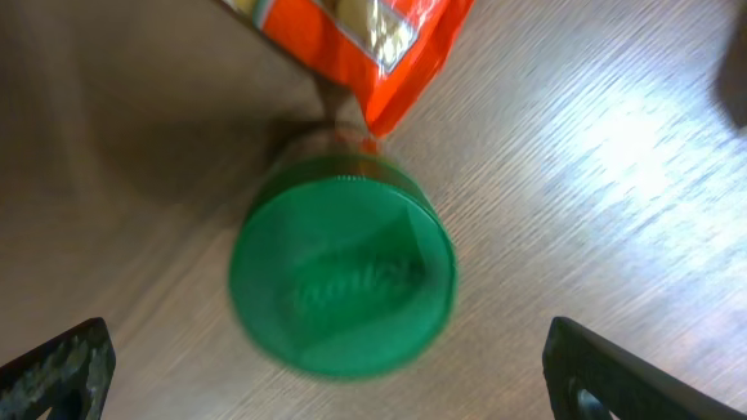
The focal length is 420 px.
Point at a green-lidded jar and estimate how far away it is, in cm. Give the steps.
Pixel: (341, 273)
Edges: (262, 188), (424, 350)
Size in pixels = sqrt((424 - 262)^2 + (350 - 188)^2) = 229 px
Actual size: about 6.8 cm
Distance = focal length * actual size / size in pixels = 420 * 6.8 / 229 = 12.5 cm
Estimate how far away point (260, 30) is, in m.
0.164
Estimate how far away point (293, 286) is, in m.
0.118
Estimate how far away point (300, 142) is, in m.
0.181
